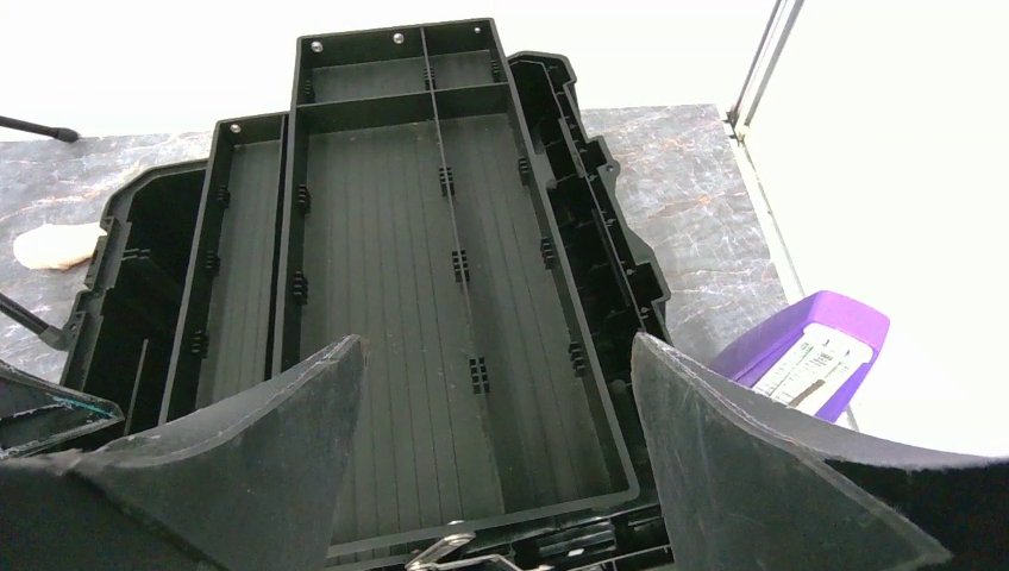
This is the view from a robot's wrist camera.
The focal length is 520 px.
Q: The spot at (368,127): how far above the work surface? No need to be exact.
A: 8 in
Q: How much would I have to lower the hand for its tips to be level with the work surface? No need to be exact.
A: 12 in
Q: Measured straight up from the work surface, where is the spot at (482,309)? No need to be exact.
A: 8 in
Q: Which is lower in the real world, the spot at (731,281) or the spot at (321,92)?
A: The spot at (731,281)
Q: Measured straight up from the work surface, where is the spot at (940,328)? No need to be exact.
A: 3 in
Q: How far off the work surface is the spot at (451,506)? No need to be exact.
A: 8 in
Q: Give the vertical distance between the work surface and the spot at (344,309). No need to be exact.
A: 8 in
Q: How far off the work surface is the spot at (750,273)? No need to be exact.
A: 0 in
